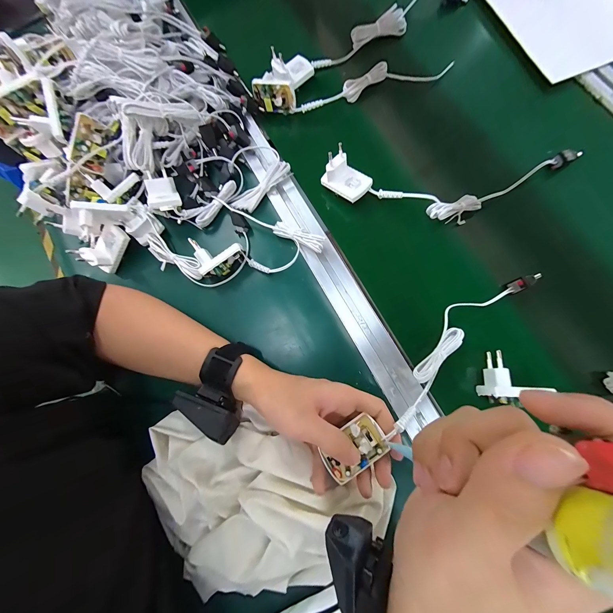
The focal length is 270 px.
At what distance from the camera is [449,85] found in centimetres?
39.9

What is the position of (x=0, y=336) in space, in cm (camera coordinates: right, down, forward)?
(-23.1, 2.2, 20.1)

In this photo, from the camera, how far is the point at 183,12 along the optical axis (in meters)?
0.464

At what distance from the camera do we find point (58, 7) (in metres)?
0.397

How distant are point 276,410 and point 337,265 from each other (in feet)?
0.613

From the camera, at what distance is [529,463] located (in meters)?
0.083

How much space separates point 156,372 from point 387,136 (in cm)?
50.0

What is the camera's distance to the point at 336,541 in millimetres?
183

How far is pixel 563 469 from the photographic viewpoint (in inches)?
3.13

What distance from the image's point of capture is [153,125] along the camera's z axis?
335 mm

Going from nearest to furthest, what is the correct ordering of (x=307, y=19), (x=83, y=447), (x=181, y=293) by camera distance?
(x=83, y=447) → (x=181, y=293) → (x=307, y=19)

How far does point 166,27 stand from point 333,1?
55.5 centimetres

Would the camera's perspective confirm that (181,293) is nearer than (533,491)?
No

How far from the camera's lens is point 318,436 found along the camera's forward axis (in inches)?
8.81

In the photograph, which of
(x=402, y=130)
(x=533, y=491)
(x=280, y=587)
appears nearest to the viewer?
(x=533, y=491)

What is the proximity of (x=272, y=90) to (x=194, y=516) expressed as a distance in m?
0.531

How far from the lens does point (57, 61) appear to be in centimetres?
34.2

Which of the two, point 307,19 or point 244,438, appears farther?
point 307,19

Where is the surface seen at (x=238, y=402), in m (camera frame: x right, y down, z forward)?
(-0.074, 0.106, 0.293)

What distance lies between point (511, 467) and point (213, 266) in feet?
1.010

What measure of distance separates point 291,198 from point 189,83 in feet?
0.641

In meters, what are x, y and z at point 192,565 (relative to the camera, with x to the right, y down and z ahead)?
(-0.114, 0.257, 0.265)

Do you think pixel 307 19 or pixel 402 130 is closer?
pixel 402 130
